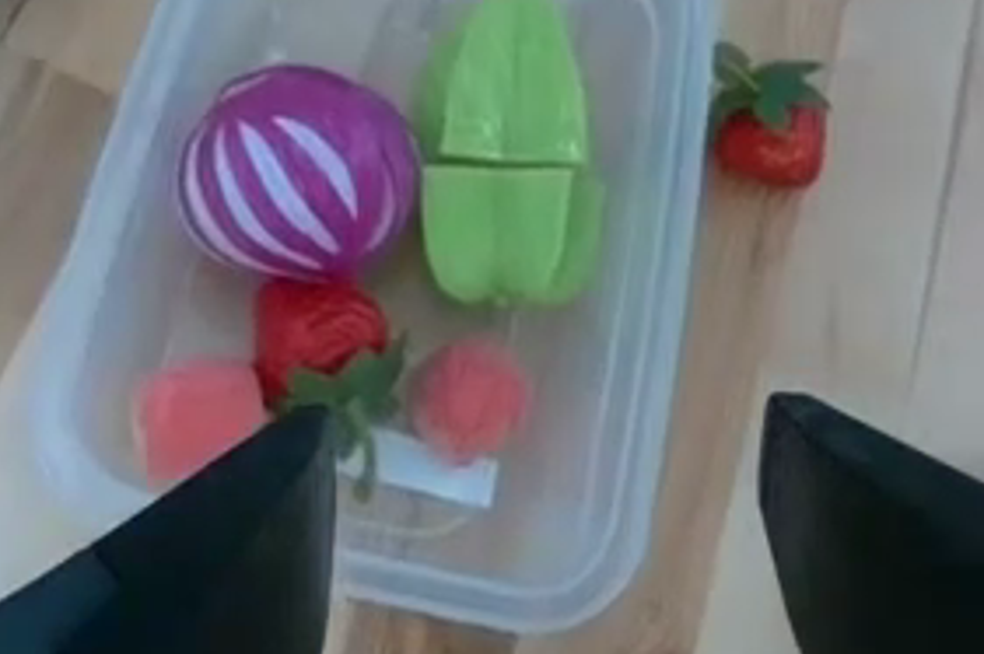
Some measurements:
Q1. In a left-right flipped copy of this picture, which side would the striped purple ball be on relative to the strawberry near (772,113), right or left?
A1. right

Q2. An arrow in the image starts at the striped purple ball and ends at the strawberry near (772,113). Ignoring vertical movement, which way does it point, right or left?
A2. right

